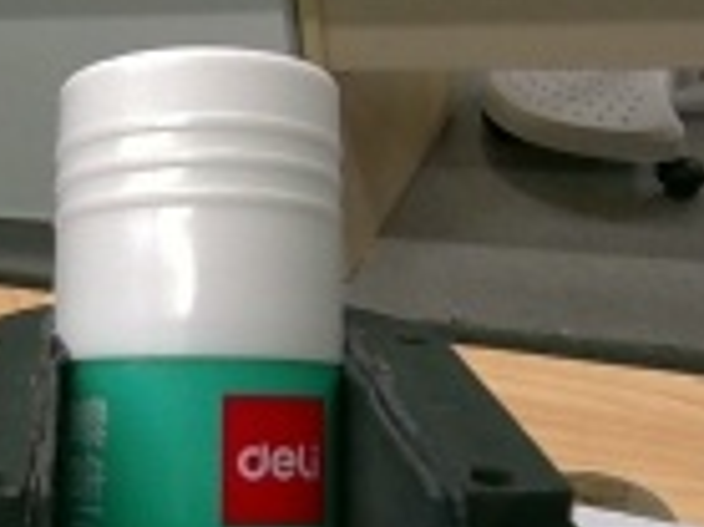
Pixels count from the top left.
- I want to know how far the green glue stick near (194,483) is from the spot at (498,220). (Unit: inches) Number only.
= 65.4
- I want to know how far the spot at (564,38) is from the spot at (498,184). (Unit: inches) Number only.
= 18.6
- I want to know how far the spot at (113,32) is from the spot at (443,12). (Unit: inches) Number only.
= 17.7
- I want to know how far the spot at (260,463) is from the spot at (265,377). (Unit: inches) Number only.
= 0.3
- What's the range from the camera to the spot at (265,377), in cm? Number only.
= 9.0
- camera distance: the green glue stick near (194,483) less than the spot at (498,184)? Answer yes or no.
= yes
